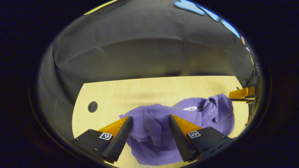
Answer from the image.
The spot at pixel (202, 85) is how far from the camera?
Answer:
Around 296 mm.
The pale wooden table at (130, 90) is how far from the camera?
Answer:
Around 300 mm.
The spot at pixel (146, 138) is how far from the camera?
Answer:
Around 116 mm.
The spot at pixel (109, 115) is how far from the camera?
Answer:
Around 229 mm.
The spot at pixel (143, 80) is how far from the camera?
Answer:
Around 338 mm.
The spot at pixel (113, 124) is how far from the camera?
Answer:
Around 97 mm.
